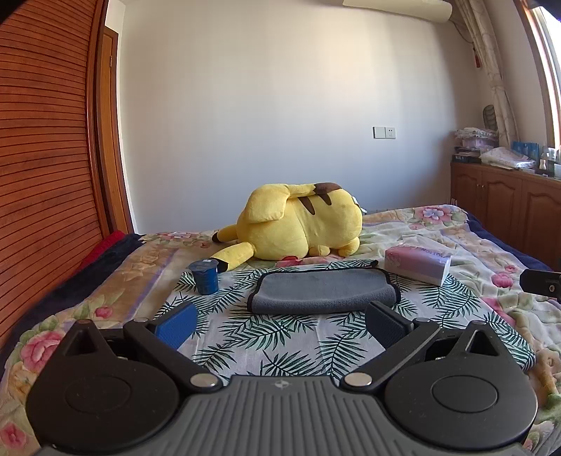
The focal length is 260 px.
How far apart are the point at (214, 215) and the point at (489, 203) in real space, point to point? (Unit: metres)
About 1.93 metres.
Where along the depth axis is the point at (489, 203), counting from the camera? (Unit: metres)
About 1.31 metres.
Please give distance of the point at (147, 188) from the point at (479, 366). (Unit: metres)
About 2.07 metres.
Guess how far the point at (214, 215) is from the lens. (Unit: metres)
About 1.85 metres.
Is the distance from the camera to the point at (122, 133) smaller than the distance from the camera to the point at (477, 332)?
No.
Depth estimate for the point at (479, 366), please. (Unit: metres)
About 0.05 metres.
Looking at this photo, what's the depth of the point at (99, 295)? (Unit: metres)
About 0.54 metres.
